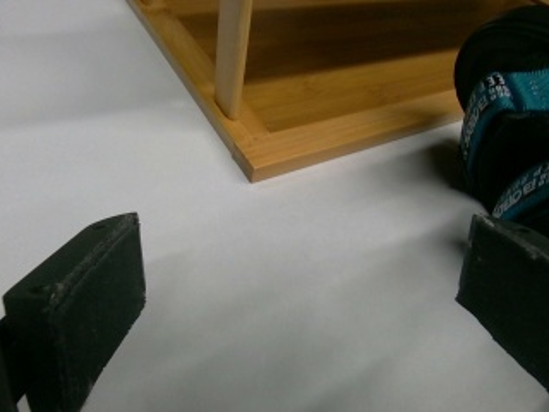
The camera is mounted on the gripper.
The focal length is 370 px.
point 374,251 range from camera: 16.3 centimeters
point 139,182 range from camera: 16.5 centimeters
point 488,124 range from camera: 15.6 centimeters
